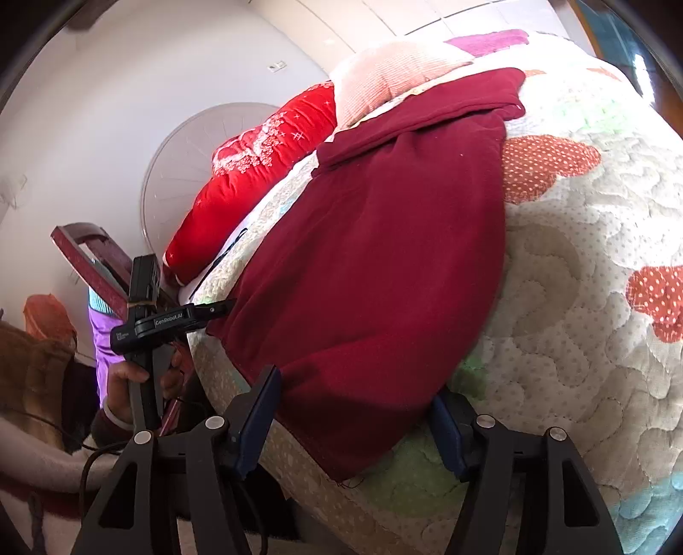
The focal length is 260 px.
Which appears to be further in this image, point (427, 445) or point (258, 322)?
point (258, 322)

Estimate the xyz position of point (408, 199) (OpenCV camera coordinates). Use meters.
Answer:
(0.050, -0.078, 0.184)

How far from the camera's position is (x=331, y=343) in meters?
0.15

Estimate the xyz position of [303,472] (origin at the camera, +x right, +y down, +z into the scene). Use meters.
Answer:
(-0.023, 0.102, 0.134)

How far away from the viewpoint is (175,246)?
682 millimetres

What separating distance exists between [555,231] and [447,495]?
13.6 cm

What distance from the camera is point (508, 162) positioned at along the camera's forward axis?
0.486ft

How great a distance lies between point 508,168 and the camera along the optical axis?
5.72 inches

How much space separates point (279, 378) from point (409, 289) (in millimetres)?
80

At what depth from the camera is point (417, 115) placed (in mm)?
255

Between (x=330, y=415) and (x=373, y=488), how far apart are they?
4.2 cm

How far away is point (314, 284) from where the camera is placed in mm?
201

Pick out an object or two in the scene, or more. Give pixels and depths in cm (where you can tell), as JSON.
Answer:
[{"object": "wooden chair", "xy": [86, 256]}, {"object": "garment", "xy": [384, 256], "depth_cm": 16.5}]

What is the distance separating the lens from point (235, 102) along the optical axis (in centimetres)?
134.6

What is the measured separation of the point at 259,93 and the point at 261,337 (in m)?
2.10

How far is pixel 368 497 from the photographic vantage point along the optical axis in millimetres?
98

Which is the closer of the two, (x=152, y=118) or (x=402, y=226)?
(x=402, y=226)

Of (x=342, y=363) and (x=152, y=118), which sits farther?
(x=152, y=118)
